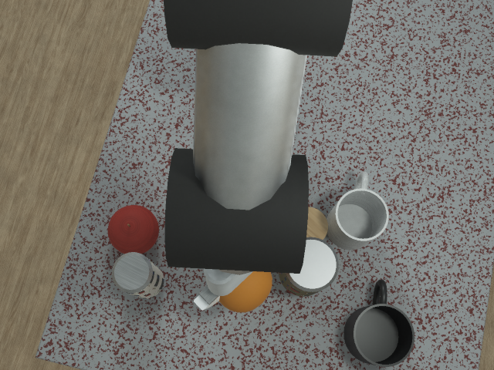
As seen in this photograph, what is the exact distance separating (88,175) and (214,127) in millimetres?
1437

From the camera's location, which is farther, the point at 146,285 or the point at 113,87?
the point at 113,87

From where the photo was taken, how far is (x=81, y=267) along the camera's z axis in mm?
898

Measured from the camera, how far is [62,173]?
71.18 inches

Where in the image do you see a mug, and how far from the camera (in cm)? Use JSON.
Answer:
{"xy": [357, 216], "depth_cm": 92.2}

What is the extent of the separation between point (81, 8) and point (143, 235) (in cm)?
133.4

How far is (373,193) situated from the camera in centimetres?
83.8

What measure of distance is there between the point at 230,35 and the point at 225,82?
0.134 feet

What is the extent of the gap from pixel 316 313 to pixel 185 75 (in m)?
0.43

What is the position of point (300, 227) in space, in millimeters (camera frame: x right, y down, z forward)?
(44, 35, 487)

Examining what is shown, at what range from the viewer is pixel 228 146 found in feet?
1.48

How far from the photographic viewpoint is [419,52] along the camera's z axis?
99.6 cm

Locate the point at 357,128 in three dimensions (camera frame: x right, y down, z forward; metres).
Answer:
(0.179, -0.092, 0.961)

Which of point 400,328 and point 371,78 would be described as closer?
point 400,328

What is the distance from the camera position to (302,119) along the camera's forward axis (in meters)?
0.96

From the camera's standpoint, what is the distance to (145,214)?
860mm

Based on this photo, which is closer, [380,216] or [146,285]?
[146,285]

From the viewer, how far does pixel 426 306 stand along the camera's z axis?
894mm
